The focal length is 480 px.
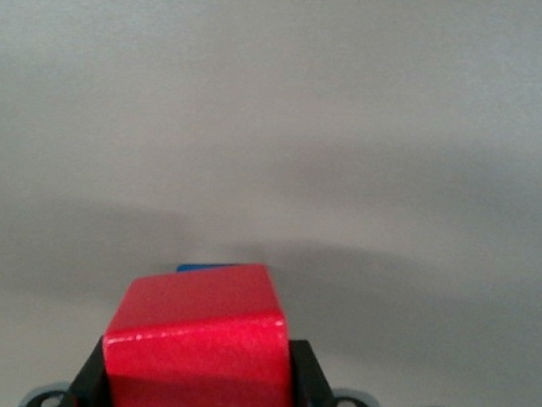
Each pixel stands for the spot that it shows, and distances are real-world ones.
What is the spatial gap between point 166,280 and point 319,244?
0.098 metres

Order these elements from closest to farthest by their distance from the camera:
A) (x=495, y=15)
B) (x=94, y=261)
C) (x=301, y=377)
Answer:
1. (x=301, y=377)
2. (x=495, y=15)
3. (x=94, y=261)

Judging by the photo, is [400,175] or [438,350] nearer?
[400,175]

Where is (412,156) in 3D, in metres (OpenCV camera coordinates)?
(0.070, -0.023, 0.241)

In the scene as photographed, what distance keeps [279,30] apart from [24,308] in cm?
20.3

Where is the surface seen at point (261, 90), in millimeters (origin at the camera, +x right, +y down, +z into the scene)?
(-5, -55, 232)

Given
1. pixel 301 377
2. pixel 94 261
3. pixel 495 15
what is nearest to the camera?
pixel 301 377

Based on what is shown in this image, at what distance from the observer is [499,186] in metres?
0.245

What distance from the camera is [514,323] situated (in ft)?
0.867

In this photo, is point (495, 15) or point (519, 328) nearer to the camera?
point (495, 15)

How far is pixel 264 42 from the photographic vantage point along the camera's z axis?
0.743 feet

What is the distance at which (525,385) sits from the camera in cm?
27.4

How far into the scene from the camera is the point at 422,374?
0.272 metres

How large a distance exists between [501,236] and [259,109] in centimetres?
14.0

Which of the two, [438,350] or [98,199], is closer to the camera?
[98,199]

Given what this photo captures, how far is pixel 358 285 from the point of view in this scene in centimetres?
25.8

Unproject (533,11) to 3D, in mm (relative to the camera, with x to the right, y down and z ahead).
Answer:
(122, -89, 225)

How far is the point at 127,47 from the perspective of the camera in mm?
226

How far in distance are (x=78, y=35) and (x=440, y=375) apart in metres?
0.261

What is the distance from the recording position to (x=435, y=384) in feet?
0.896

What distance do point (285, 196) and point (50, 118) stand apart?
12.6 cm

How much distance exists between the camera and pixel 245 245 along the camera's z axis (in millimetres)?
252

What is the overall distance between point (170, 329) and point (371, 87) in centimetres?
15.5
